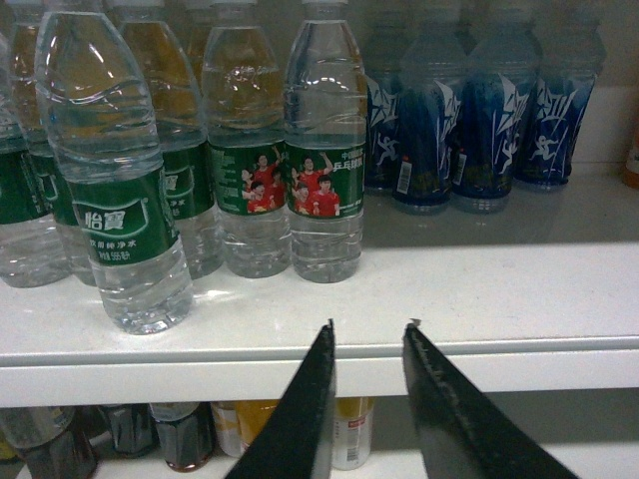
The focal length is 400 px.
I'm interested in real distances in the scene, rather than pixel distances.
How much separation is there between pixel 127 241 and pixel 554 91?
0.476 m

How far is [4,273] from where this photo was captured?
34.0cm

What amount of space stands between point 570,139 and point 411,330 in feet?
1.639

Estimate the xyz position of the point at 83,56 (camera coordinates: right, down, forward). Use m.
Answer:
(-0.132, -0.102, 0.215)

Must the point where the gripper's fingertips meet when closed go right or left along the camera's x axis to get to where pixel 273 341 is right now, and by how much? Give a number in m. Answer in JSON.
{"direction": "left", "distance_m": 0.048}

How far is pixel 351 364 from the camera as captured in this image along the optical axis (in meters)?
0.278

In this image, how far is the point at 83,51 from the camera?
0.704 feet

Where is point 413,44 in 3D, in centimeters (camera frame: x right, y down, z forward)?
(8.7, -20.5, 40.6)

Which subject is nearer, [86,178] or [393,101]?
[86,178]

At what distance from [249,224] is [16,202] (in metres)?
0.180

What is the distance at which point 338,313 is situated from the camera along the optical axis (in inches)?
12.24

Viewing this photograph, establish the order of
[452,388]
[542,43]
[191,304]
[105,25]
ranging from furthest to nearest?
[542,43]
[191,304]
[105,25]
[452,388]

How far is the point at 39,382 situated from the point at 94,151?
16.9cm

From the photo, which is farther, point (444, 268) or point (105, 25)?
point (444, 268)

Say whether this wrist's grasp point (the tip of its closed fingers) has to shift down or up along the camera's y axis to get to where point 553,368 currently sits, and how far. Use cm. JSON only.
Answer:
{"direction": "down", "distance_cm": 6.4}

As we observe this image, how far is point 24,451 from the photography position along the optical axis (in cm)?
42.3

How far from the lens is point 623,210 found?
476 millimetres

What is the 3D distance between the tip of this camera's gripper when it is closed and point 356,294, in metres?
0.233

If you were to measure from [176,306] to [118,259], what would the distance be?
0.193 feet

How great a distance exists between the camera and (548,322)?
30.1 cm

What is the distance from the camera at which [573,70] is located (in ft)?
1.462

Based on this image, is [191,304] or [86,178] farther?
[191,304]

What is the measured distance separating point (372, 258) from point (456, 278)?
7.8cm

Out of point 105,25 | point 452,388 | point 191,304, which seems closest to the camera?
point 452,388

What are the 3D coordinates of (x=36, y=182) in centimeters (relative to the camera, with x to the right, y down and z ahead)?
(-22.9, -5.0, 31.2)

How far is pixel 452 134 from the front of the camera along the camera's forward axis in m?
0.439

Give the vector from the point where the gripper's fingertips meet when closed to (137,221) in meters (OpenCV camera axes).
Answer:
(-0.125, -0.038, 0.142)
